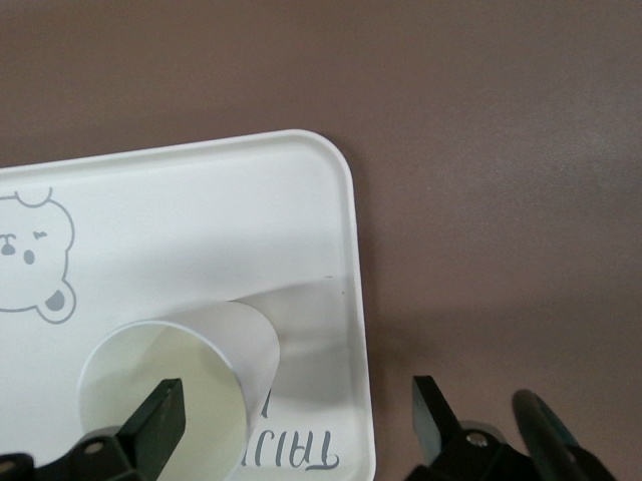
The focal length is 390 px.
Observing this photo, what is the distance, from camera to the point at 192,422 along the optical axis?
7.96 inches

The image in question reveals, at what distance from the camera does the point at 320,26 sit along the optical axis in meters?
0.222

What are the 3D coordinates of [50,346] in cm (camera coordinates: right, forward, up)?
(-18.5, 26.1, -7.1)

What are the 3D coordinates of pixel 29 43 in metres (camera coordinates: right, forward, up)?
(-0.193, 0.253, 0.131)

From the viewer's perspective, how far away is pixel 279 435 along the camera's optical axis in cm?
23.5

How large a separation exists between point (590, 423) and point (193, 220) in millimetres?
253

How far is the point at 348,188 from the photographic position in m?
0.212

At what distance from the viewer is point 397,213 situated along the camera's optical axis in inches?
8.68

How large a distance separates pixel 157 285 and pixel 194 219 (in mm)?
49

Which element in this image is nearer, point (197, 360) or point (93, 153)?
point (197, 360)

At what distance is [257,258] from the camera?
0.233 m

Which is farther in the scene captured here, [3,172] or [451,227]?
[3,172]

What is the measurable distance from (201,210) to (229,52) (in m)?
0.097

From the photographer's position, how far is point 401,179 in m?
0.219

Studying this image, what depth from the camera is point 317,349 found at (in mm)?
229

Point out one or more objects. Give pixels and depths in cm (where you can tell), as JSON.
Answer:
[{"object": "tray", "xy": [302, 201], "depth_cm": 22.6}, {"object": "cup", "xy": [216, 398]}]

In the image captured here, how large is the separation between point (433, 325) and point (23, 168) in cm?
27.7

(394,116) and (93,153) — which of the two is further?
(93,153)
